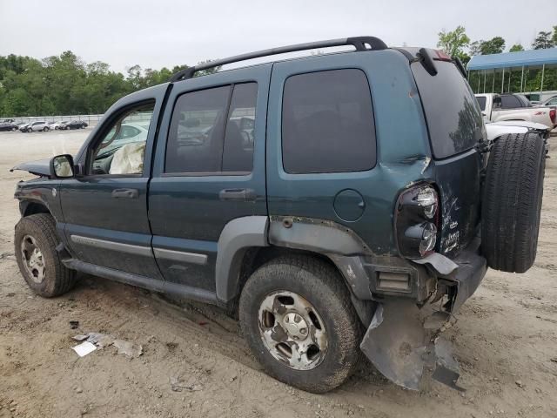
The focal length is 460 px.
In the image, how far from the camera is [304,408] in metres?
2.70

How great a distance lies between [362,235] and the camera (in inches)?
94.2

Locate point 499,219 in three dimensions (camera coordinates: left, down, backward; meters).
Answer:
(-1.27, 0.06, -2.63)

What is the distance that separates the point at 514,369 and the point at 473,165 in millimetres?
1391

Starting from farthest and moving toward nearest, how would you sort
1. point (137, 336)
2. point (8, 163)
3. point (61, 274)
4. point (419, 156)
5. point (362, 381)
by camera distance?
point (8, 163), point (61, 274), point (137, 336), point (362, 381), point (419, 156)

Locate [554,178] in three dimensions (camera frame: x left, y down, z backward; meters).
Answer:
(-5.79, -0.65, -9.59)

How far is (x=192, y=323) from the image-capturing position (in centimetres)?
384

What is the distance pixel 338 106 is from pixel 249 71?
2.41 feet

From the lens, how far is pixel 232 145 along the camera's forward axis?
9.66 ft

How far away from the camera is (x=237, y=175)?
2.86m

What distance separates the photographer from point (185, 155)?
3174 mm

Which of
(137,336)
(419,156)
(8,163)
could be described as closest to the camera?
(419,156)

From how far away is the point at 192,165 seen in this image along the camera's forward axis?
3.12 m

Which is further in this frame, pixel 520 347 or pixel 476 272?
pixel 520 347

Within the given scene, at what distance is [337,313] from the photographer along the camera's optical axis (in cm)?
255

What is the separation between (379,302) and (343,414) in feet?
2.33

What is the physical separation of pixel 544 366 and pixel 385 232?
168cm

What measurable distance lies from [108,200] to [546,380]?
10.8 ft

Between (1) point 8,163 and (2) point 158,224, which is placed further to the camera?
(1) point 8,163

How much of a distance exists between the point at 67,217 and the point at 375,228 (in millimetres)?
2891

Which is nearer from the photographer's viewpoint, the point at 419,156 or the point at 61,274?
the point at 419,156

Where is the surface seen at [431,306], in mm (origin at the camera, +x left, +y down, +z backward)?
(-1063, 681, -3186)

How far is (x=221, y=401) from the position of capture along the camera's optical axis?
2795 millimetres
